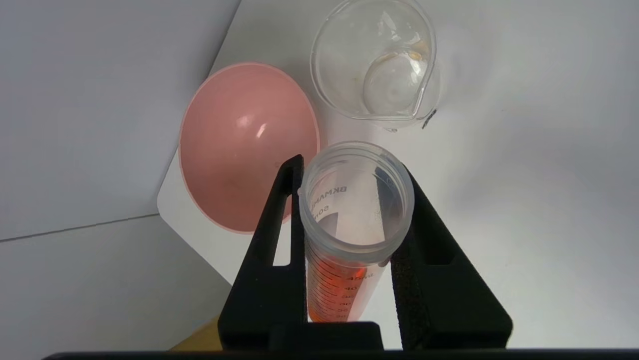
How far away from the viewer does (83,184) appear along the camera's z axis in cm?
33.5

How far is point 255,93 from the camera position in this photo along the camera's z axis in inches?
12.40

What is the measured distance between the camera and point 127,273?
472mm

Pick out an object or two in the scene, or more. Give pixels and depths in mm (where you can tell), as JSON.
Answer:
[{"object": "bowl", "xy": [247, 145], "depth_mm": 352}, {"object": "red tube", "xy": [349, 235]}, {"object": "beaker", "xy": [374, 60]}]

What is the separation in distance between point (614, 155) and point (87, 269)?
0.55m

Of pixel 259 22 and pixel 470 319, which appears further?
pixel 259 22

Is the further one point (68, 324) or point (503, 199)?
point (68, 324)

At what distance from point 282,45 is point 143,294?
461 millimetres

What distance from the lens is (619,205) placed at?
0.24 metres

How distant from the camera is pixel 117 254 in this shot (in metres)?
0.43

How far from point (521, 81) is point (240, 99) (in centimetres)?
25.1

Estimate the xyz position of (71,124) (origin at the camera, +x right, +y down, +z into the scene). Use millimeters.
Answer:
(-223, -49, 291)

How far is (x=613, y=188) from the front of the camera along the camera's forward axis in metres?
0.24

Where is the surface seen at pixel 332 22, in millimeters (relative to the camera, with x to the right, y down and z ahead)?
(10, -101, 209)

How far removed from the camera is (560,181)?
0.830 ft

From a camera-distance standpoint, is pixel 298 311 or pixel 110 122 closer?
pixel 298 311

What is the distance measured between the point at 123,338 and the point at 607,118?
28.23 inches

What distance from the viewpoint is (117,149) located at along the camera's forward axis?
34.5 centimetres
